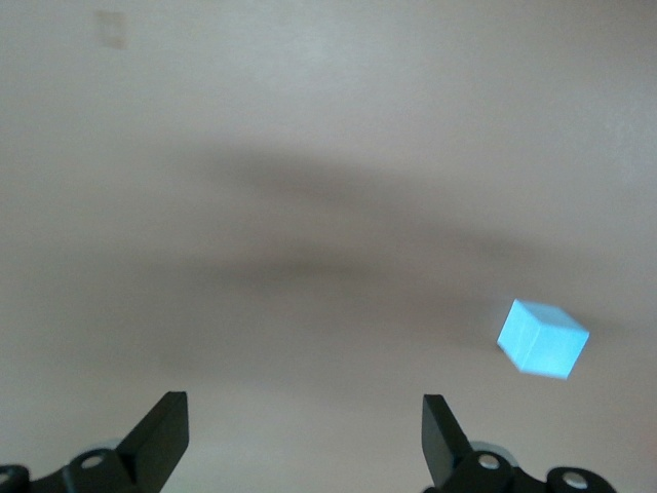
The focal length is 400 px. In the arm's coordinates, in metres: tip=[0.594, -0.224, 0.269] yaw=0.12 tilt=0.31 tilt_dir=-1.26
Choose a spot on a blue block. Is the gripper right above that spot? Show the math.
Blue block: pixel (541, 339)
Spot straight below the gripper: (305, 208)
Gap right in the picture ≈ 0.255 m
Gap up in the picture ≈ -0.142 m
Picture right, in the arm's axes = (cos(yaw), sin(yaw)) = (cos(0.12), sin(0.12)) = (0.993, 0.120)
Picture up, in the arm's axes = (-sin(yaw), cos(yaw)) = (-0.120, 0.993)
Move = gap right · picture right + gap up · picture up = 0.255 · (0.993, 0.120) + (-0.142) · (-0.120, 0.993) = (0.270, -0.110) m
Target = tip + move = (0.594, -0.224) + (0.270, -0.110) = (0.864, -0.334) m
Length of the move = √(0.270² + (-0.110)²) = 0.292 m
Lined up (within 0.02 m)? 0.292 ≥ 0.02, so no
